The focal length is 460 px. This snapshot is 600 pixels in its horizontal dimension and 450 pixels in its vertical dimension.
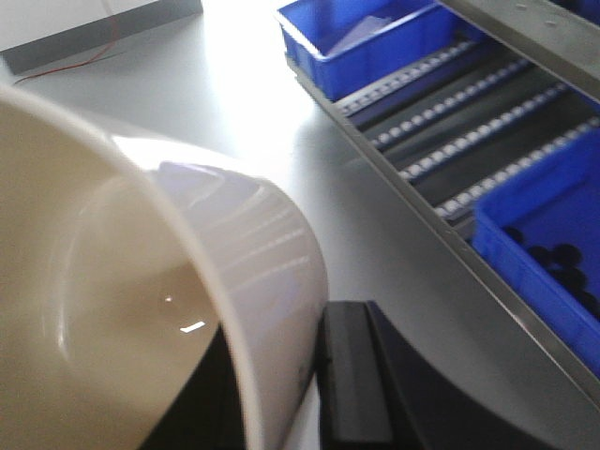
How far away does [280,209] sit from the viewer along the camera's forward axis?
120 mm

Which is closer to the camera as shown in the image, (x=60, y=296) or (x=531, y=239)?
(x=60, y=296)

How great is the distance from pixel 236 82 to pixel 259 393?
5.947 feet

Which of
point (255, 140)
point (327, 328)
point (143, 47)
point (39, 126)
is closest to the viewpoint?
point (327, 328)

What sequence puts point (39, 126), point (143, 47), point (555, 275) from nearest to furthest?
point (39, 126) < point (555, 275) < point (143, 47)

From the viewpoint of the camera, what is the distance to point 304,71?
1370 millimetres

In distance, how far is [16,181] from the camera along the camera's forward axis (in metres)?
0.133

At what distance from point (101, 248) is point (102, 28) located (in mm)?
2165

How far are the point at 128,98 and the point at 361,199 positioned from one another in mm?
1019

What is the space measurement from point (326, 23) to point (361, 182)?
0.508 m

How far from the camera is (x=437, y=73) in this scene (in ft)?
4.339

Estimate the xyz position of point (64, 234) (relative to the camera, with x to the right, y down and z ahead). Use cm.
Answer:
(-7.9, 0.9, 15.6)

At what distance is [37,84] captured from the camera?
192.4 cm

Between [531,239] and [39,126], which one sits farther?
[531,239]

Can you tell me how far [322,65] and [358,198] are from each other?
1.285 feet

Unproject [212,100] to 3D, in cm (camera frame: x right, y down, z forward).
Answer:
(-33.5, -39.6, 174.1)

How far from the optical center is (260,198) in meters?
0.112

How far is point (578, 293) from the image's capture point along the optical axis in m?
0.882

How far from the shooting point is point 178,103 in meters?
1.750

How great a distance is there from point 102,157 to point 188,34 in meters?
2.089

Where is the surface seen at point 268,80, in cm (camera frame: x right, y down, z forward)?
(-12.9, -48.4, 178.4)

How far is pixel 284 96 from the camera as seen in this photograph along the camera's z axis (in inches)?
67.40

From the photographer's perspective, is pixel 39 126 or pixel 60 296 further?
pixel 60 296
